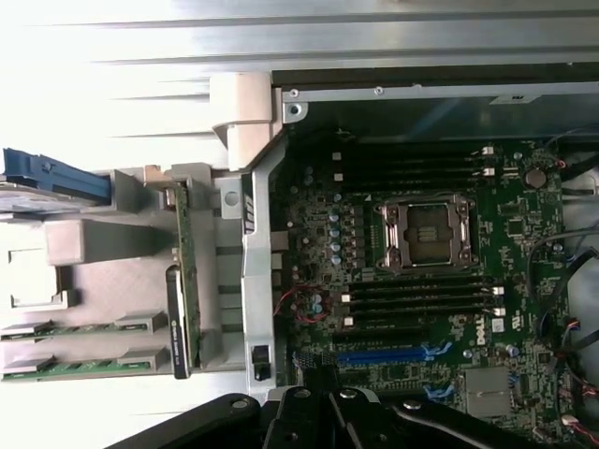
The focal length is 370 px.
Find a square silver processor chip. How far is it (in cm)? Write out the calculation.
Pixel: (488, 385)
Edge pixels: (486, 367), (489, 416)
Apparent size = sqrt((489 - 486)^2 + (416 - 367)^2) = 49 px
True size: about 4.7 cm
Distance from the camera = focal length * true size / apparent size = 370 * 4.7 / 49 = 35.5 cm
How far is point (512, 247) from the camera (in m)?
0.368
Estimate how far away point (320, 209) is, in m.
0.363
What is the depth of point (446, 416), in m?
0.094
